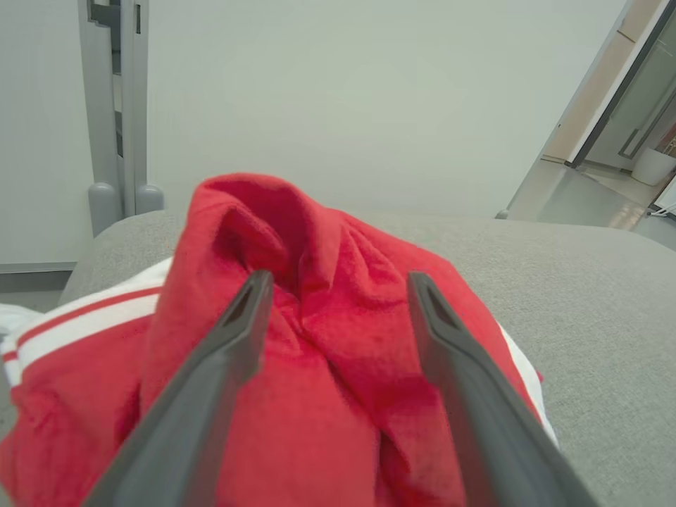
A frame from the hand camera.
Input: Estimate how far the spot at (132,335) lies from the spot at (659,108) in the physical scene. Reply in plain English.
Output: The spot at (132,335) lies at a distance from the spot at (659,108) of about 5487 mm.
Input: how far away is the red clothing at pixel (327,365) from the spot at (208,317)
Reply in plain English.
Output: The straight-line distance between the spot at (208,317) and the red clothing at pixel (327,365) is 42 mm.
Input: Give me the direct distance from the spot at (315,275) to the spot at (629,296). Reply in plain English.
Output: The spot at (629,296) lies at a distance from the spot at (315,275) of about 486 mm.
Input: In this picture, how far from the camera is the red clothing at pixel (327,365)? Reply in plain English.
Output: The depth of the red clothing at pixel (327,365) is 115 mm.
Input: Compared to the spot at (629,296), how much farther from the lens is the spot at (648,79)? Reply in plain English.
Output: Depth-wise, the spot at (648,79) exceeds the spot at (629,296) by 3077 mm.
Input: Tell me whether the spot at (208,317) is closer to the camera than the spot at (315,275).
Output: Yes.
